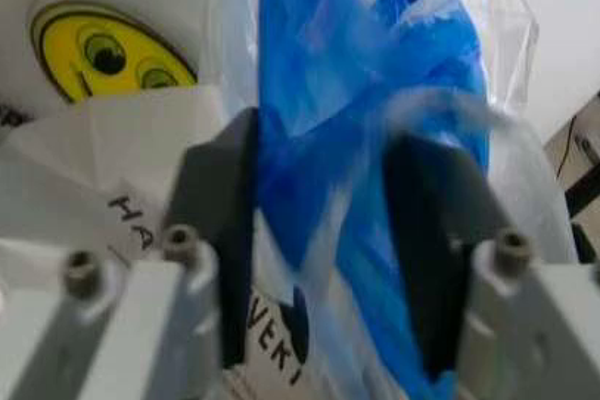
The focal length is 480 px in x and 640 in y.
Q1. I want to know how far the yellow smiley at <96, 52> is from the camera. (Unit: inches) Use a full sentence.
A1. The depth of the yellow smiley at <96, 52> is 10.9 in.

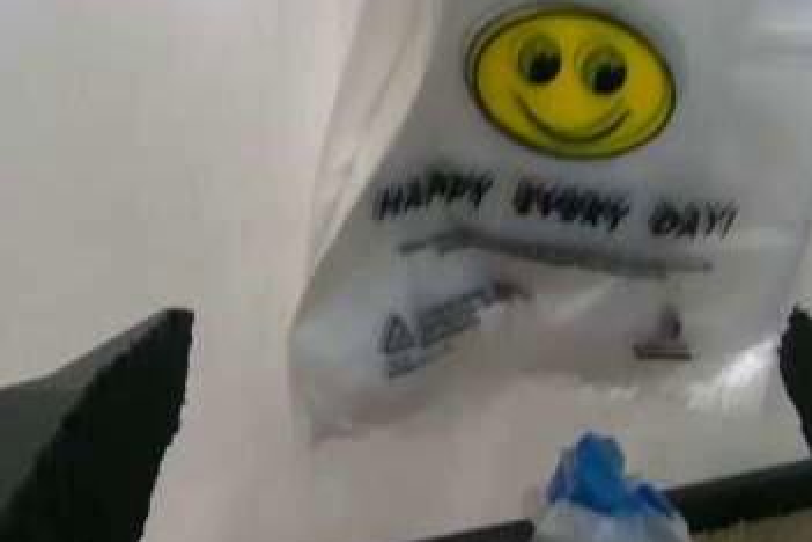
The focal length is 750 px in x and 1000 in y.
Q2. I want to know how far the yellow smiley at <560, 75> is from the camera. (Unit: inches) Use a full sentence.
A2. The depth of the yellow smiley at <560, 75> is 16.0 in.

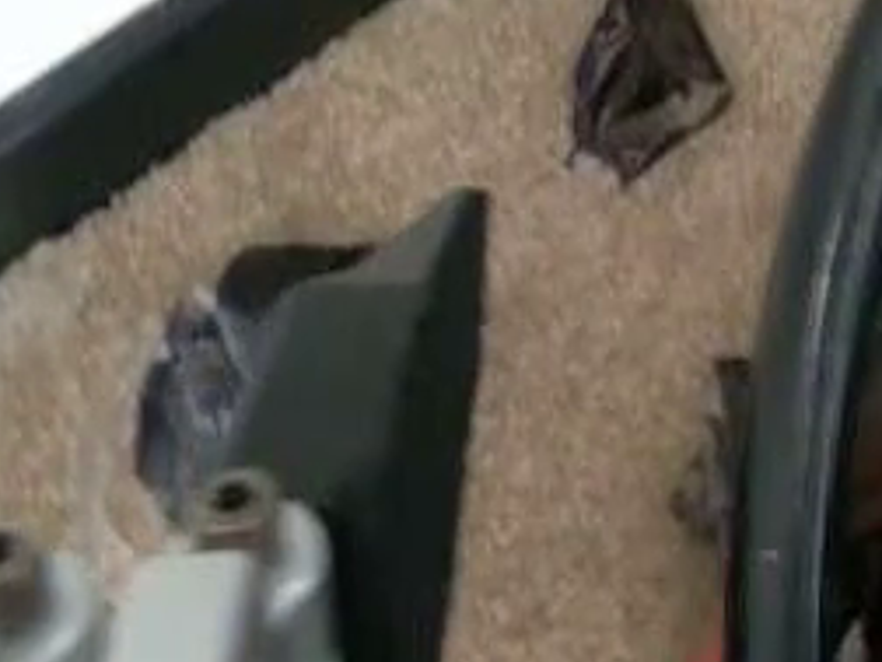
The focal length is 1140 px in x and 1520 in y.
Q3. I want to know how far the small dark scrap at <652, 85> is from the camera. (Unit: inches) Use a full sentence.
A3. The depth of the small dark scrap at <652, 85> is 15.4 in.

